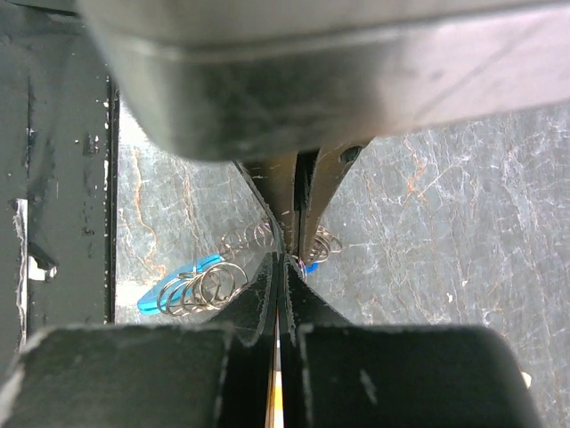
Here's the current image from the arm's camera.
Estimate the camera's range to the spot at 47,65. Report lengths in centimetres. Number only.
28.9

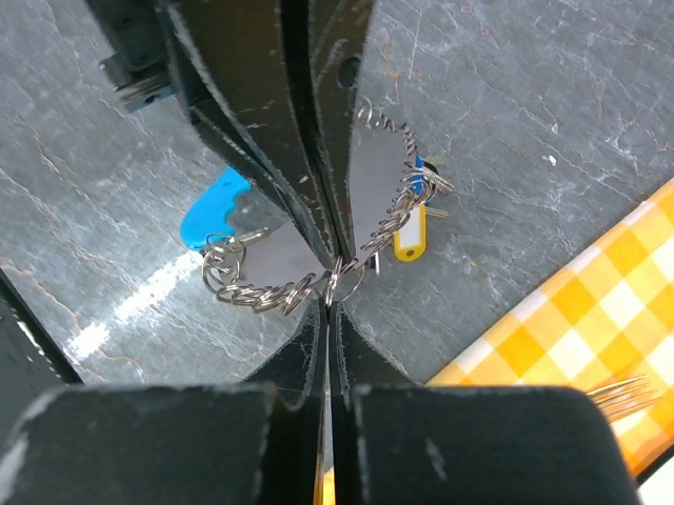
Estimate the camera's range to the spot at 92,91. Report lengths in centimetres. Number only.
28.7

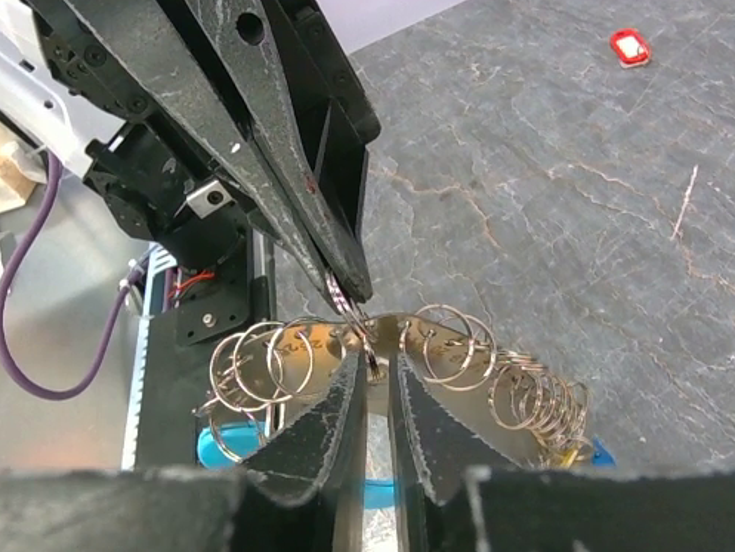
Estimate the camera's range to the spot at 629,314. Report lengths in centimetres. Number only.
35.2

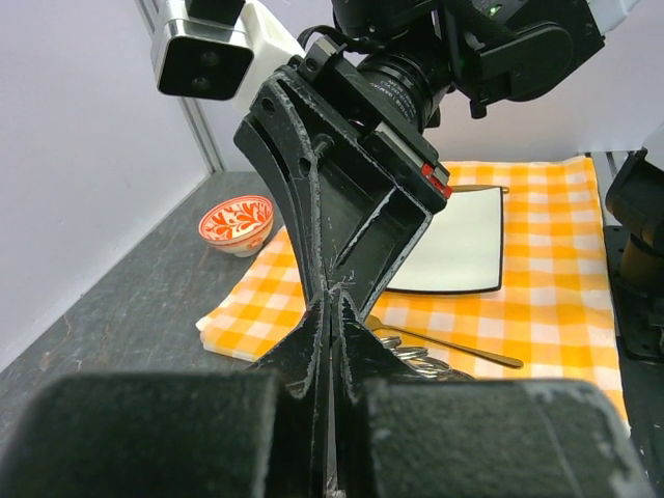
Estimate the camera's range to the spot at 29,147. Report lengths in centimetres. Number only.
57.4

